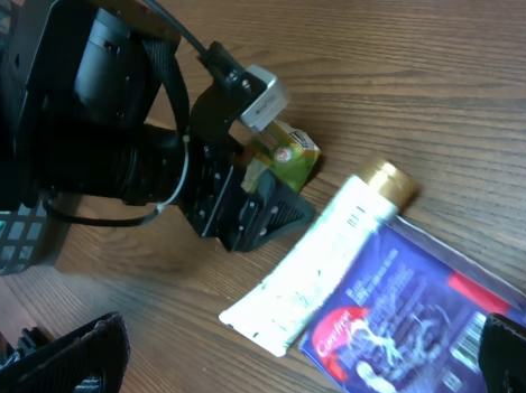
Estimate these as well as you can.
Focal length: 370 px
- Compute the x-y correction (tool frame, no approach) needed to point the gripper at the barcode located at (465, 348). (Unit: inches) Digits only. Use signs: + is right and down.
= +4.1, +4.4
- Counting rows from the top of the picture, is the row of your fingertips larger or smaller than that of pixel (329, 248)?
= larger
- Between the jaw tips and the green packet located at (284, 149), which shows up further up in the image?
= the green packet located at (284, 149)
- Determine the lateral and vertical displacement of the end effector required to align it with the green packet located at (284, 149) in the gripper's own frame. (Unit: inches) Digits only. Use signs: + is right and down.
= -0.7, +1.0
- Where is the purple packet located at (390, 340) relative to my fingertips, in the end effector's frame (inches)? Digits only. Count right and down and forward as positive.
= +2.4, +4.9, +4.6
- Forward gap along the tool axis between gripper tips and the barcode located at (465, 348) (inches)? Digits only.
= 3.9
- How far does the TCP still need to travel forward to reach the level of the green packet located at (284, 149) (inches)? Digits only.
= 9.7
